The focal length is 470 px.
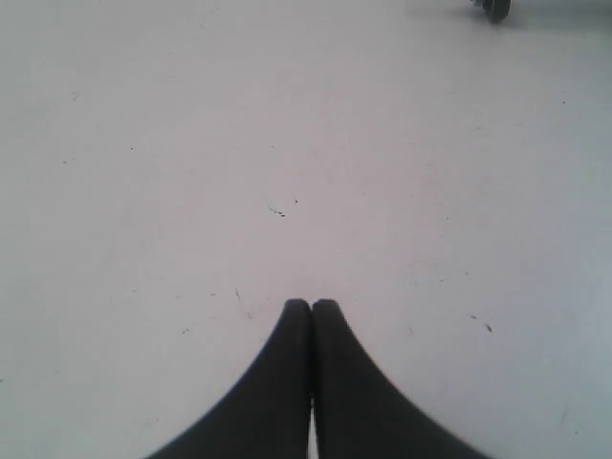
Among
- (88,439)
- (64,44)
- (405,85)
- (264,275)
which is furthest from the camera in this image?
(64,44)

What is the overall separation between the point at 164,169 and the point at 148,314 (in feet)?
0.433

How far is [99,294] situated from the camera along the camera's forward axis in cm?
28.1

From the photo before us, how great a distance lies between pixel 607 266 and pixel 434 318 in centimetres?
10.9

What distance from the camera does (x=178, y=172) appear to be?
14.17 inches

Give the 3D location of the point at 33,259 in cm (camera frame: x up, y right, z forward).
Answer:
(-3.3, -17.3, 30.4)

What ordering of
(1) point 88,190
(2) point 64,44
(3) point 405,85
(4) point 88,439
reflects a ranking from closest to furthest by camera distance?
(4) point 88,439 < (1) point 88,190 < (3) point 405,85 < (2) point 64,44

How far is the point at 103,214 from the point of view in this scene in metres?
0.331

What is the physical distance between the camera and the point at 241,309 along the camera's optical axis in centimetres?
26.7

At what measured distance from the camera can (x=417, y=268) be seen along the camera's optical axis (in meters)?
0.281

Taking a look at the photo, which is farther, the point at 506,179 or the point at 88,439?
the point at 506,179

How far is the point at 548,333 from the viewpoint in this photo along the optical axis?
24.6 cm

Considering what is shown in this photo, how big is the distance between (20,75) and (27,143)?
14.0 cm

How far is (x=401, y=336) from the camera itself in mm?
249

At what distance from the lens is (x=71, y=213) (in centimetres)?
33.4

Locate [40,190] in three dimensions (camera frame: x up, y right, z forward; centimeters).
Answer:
(1.3, -19.6, 35.3)

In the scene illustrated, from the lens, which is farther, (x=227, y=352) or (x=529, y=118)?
(x=529, y=118)

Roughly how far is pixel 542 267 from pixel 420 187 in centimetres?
9.3

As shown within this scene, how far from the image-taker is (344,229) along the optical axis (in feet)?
1.007

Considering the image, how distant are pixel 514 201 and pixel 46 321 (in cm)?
29.9

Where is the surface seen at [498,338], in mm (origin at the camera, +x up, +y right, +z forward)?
(-68, 101, 245)

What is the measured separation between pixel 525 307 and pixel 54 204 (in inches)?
12.47

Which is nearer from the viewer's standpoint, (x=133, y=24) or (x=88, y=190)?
(x=88, y=190)
